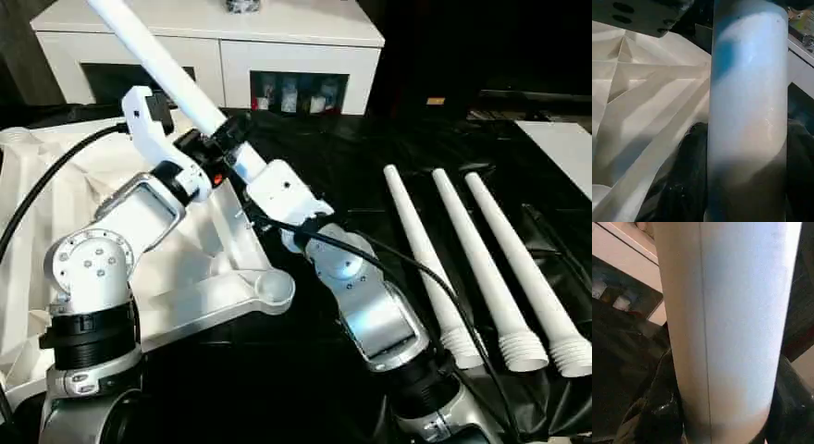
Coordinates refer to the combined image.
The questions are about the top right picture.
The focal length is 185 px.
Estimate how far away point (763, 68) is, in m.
0.080
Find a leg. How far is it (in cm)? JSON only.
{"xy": [748, 106], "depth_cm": 7.8}
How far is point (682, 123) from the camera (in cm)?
28.9
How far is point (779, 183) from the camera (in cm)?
7.9
